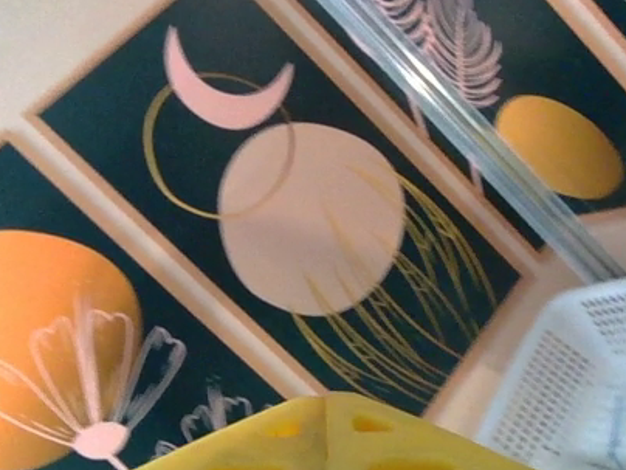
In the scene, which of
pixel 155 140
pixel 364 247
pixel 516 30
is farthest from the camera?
pixel 364 247

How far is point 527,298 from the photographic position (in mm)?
885

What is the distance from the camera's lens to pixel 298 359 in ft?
2.542

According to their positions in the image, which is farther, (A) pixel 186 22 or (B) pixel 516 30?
(A) pixel 186 22

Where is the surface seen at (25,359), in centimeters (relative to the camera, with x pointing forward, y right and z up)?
(67.1, -31.4, -13.5)

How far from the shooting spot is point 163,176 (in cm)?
73.9

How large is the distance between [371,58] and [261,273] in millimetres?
337

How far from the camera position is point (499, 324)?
2.849ft

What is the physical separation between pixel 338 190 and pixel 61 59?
1.236 ft

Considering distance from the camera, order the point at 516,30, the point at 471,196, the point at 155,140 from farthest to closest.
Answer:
1. the point at 471,196
2. the point at 155,140
3. the point at 516,30

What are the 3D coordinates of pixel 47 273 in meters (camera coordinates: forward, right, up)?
(0.686, -0.298, -0.043)

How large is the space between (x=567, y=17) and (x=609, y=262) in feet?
1.381

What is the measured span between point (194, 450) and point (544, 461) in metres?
0.748

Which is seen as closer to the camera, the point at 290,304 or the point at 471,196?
the point at 290,304

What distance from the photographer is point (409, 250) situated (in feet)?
2.748

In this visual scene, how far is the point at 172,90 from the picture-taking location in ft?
2.464

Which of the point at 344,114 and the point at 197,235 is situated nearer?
the point at 197,235

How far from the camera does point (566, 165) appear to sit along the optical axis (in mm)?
811

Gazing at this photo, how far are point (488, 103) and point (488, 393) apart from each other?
39.6 cm

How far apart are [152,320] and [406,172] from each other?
1.274ft

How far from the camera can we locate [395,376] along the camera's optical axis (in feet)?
2.671

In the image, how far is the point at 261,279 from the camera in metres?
0.769

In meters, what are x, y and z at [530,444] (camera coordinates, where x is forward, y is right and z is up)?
(0.725, 0.254, -0.243)
